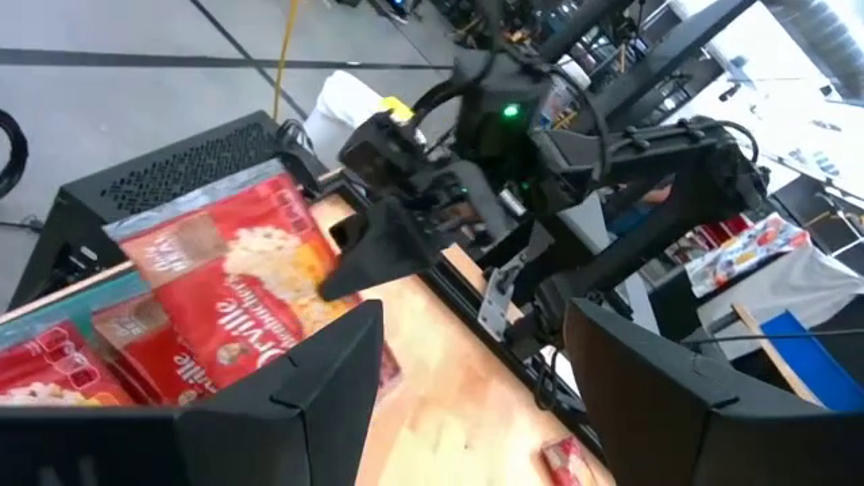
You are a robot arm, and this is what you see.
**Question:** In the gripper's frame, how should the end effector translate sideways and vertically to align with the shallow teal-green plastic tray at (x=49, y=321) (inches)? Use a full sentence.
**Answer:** The sideways and vertical offset from the gripper's axis to the shallow teal-green plastic tray at (x=49, y=321) is 8.8 in left and 2.6 in down.

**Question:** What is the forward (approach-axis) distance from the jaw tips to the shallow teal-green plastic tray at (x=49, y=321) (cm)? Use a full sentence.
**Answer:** Projected onto the approach axis, the distance from the fingertips to the shallow teal-green plastic tray at (x=49, y=321) comes to 11.4 cm.

